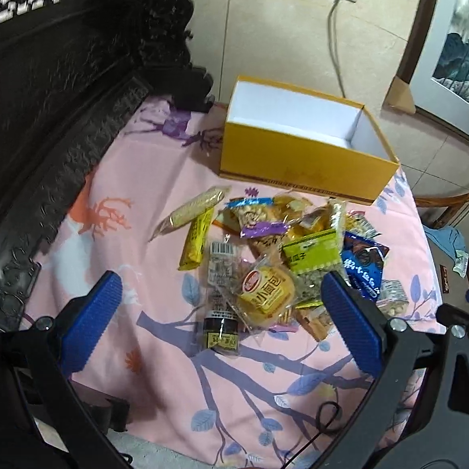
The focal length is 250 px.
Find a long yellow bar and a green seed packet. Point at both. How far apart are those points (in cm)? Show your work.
Long yellow bar: at (196, 240), depth ≈ 34.5 cm
Green seed packet: at (311, 250), depth ≈ 31.9 cm
Difference across the image ≈ 15.8 cm
Depth difference = 34.5 − 31.9 = 2.6 cm
Total distance = √(difference across the image² + depth difference²) = √(15.8² + 2.6²) = 16.0 cm
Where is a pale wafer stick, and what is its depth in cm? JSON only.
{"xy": [194, 208], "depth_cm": 35.5}
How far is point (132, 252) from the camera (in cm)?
34.2
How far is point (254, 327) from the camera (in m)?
0.26
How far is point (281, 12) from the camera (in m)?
0.44
